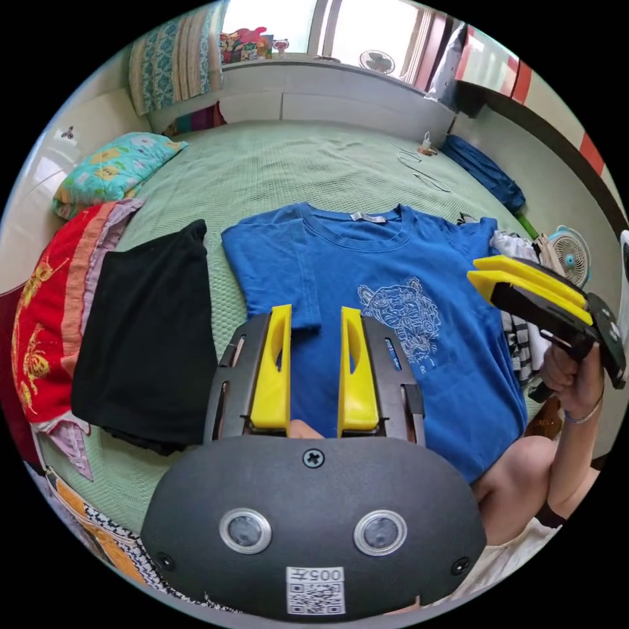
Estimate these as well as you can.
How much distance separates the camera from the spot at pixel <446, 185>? 56.8 centimetres
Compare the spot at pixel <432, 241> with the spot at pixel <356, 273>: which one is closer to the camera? the spot at pixel <356, 273>
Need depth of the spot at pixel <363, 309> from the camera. 26.7 centimetres
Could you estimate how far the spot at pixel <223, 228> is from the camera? 31.4 centimetres
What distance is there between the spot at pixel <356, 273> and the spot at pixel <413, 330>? 13.0 centimetres
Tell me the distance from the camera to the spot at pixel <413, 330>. 26.8 centimetres
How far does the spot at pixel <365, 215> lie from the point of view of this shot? 34.3 centimetres
